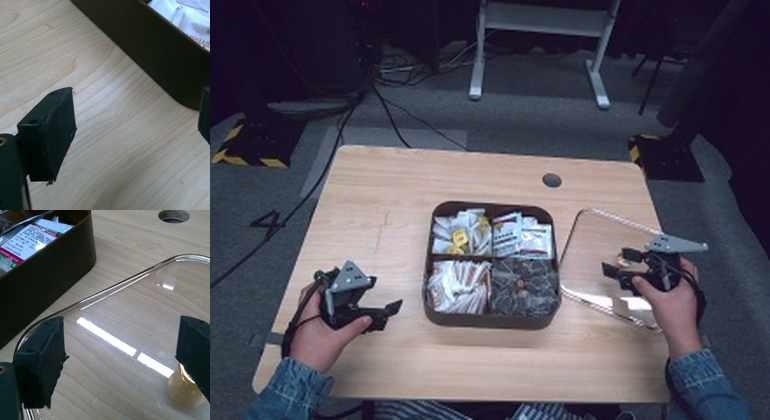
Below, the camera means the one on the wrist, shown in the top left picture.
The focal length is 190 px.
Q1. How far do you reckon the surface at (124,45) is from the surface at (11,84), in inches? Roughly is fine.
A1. That's roughly 4 in.

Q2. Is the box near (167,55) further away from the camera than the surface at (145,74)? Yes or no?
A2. no

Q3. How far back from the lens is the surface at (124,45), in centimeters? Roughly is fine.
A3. It's roughly 19 cm from the lens.

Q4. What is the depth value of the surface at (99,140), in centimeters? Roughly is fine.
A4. Estimated at 15 cm.

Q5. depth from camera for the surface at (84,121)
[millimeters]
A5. The depth is 162 mm.

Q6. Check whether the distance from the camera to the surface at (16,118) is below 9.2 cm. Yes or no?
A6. no

